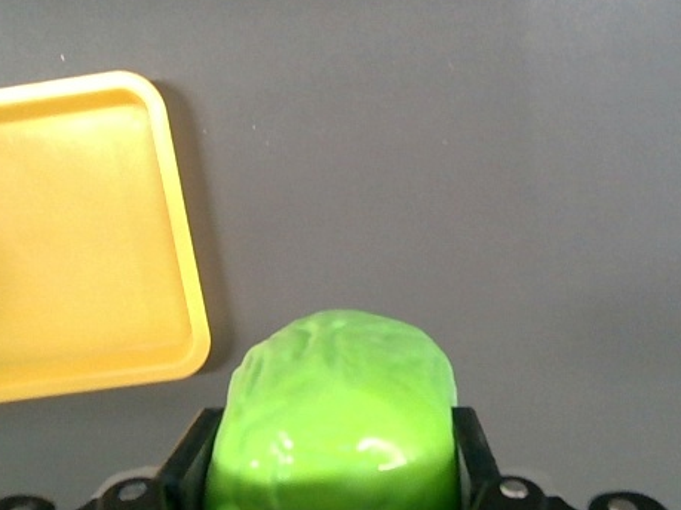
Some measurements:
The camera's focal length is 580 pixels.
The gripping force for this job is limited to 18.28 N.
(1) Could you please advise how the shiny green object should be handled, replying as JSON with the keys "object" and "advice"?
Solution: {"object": "shiny green object", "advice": "Keep a gentle, steady grip on its opposite sides, since its smooth, rounded surface may slip, and move it slowly."}
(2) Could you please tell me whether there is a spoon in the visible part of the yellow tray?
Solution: No, there is no spoon in the visible part of the yellow tray.
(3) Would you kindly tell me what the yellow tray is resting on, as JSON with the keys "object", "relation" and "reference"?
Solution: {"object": "yellow tray", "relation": "on", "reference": "grey surface"}
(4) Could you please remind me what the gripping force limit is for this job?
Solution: The gripping force limit for this job is 18.28 N.
(5) farther from camera: the spot at pixel [337, 452] or point [260, 249]?
Solution: Point [260, 249]
(6) Could you work out the distance between the spot at pixel [337, 452] and point [260, 249] (inches)?
Solution: 15.6 inches
